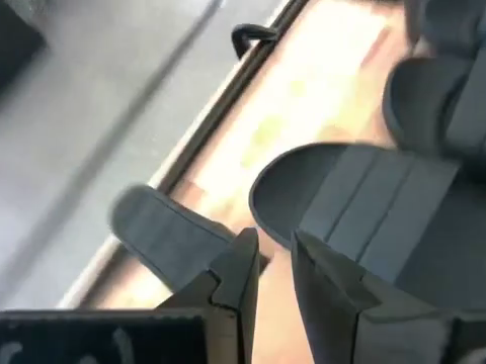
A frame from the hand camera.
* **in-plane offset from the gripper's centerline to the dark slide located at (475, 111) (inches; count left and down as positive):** (-5.3, -1.1)
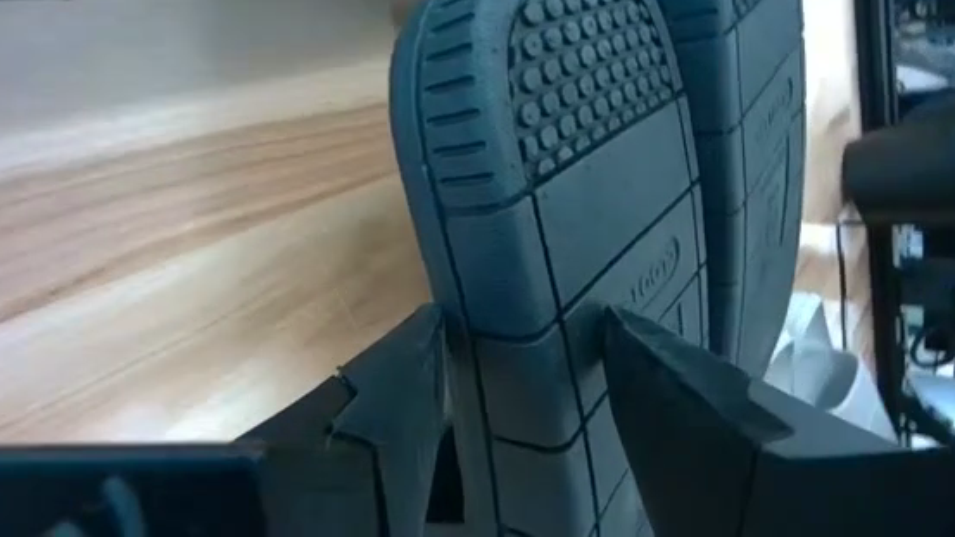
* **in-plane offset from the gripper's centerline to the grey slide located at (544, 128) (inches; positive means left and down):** (+0.0, -1.6)
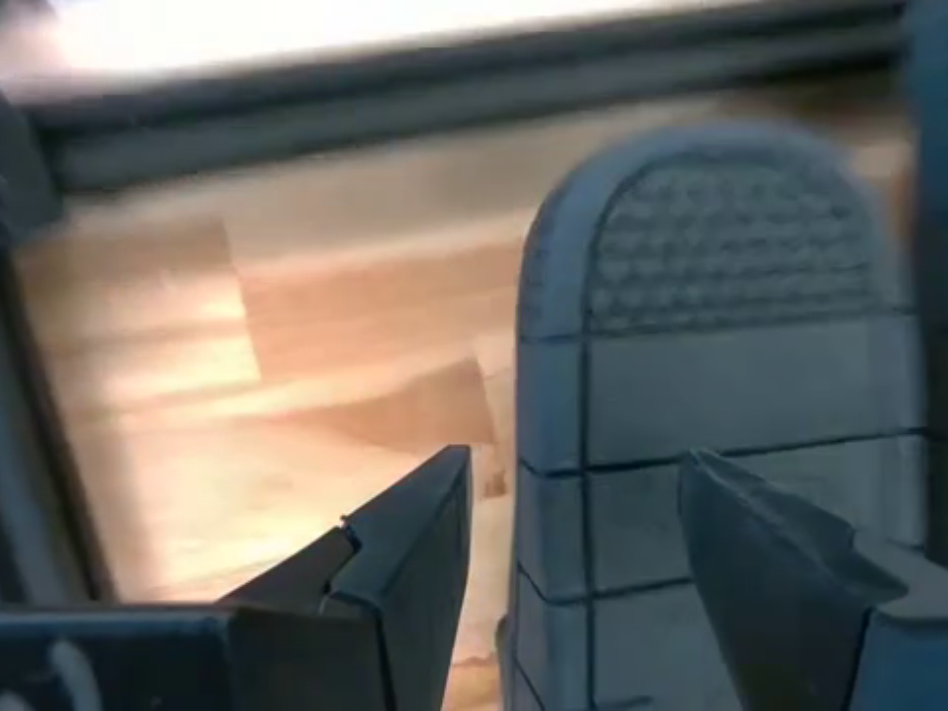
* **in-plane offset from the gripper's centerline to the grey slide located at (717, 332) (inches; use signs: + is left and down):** (-1.0, -0.8)
